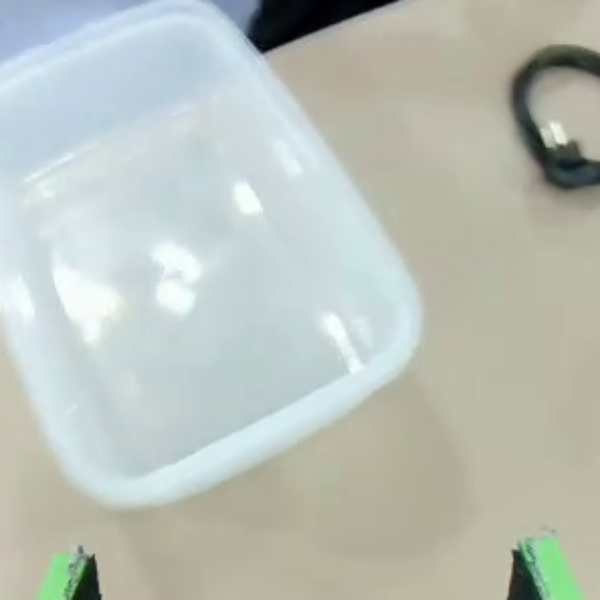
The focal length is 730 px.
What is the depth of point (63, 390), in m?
0.400
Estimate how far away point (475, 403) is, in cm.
49.4
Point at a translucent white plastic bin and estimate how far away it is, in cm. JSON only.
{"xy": [203, 295], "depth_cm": 51.5}
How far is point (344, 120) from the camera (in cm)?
58.4
